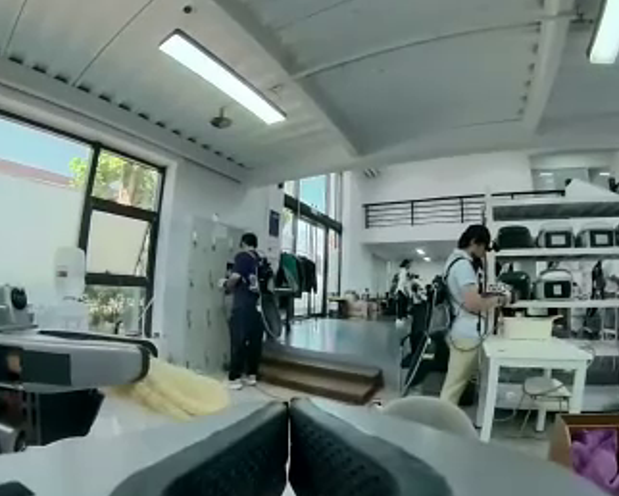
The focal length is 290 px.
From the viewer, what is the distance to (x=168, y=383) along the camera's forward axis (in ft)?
0.557

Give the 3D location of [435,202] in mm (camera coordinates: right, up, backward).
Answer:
(2467, 890, -5469)

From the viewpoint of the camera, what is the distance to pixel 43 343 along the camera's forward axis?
13.1 centimetres

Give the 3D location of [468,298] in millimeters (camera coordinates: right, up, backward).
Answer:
(1035, -325, -1762)

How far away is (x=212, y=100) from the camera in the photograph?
263.7cm

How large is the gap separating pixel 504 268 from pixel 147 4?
348.4 cm

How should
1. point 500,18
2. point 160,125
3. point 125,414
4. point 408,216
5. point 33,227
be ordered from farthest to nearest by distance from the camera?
1. point 408,216
2. point 160,125
3. point 33,227
4. point 125,414
5. point 500,18

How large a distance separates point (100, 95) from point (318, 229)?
4171 mm

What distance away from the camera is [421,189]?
5643 millimetres

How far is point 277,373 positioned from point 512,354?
251.2cm

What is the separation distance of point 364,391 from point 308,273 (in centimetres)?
293.0

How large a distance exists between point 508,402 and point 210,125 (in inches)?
160.56

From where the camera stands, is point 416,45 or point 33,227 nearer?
point 416,45

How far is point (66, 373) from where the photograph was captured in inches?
5.22

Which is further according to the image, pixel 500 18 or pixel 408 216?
pixel 408 216

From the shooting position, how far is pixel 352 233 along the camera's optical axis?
241.01 inches

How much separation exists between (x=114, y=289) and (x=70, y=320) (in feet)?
3.288

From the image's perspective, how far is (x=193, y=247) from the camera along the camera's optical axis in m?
3.038

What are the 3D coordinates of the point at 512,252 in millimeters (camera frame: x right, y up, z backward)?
(1698, -30, -2185)

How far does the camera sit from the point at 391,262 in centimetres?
602.2

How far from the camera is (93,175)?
2712 millimetres

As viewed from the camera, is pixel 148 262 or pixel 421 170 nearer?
pixel 148 262

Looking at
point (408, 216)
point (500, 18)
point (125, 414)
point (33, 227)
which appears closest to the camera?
point (500, 18)
